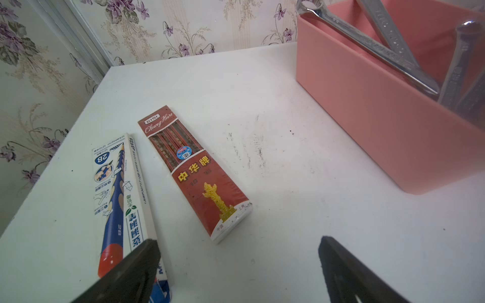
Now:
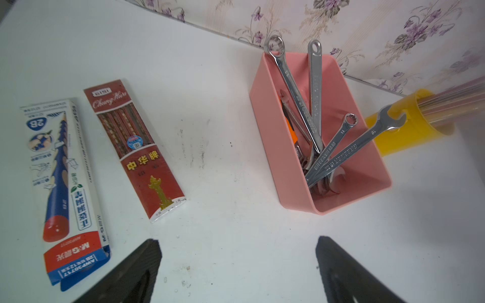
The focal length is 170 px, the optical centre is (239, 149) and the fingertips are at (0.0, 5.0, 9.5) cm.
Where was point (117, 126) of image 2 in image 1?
[166, 143]
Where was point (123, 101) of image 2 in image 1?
[170, 120]
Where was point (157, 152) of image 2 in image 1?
[208, 157]
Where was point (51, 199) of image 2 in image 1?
[108, 226]
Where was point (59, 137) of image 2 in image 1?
[118, 164]
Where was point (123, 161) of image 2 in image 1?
[174, 174]
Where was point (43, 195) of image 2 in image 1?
[101, 223]
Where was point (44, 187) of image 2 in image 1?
[103, 214]
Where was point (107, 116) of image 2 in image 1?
[157, 137]
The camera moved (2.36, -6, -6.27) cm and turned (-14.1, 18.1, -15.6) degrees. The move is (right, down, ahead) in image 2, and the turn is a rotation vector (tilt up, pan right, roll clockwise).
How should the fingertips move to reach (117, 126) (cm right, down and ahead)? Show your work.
Same point in image 1: (166, 143)
Lens distortion: small
With the camera's turn undone = (166, 143) rotated by (14.1, -18.1, 15.6) degrees = (95, 59)
Disparity in y = 59 - 126 = -67 px
Pixels from centre = 59 - 149 = -90 px
Depth = (focal length · move down - pixels from centre · move ahead) / disparity = (170 · (-6) - (-90) · (-6.27)) / (-67) = (-1020 - 564.3) / (-67) = -1584.3 / (-67) = 23.6 cm
Right of the camera ≈ -17.1 cm
Down from the camera ≈ -3.0 cm
From the fingertips = (right, down, depth) - fingertips = (-17.1, -3.0, 23.6) - (0.0, 5.0, 9.5) = (-17.1, -8.0, 14.1) cm
Between the fingers? no
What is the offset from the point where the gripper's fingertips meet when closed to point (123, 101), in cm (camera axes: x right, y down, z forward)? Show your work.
Same point in image 1: (170, 120)
Lens distortion: small
With the camera's turn undone = (170, 120) rotated by (14.1, -18.1, 15.6) degrees = (105, 29)
Disparity in y = 29 - 101 = -72 px
Pixels from centre = 29 - 149 = -120 px
Depth = (focal length · move down - pixels from centre · move ahead) / disparity = (170 · (-6) - (-120) · (-6.27)) / (-72) = (-1020 - 752.4) / (-72) = -1772.4 / (-72) = 24.6 cm
Right of the camera ≈ -16.8 cm
Down from the camera ≈ -6.5 cm
From the fingertips = (right, down, depth) - fingertips = (-16.8, -6.5, 24.6) - (0.0, 5.0, 9.5) = (-16.8, -11.5, 15.1) cm
Between the fingers? no
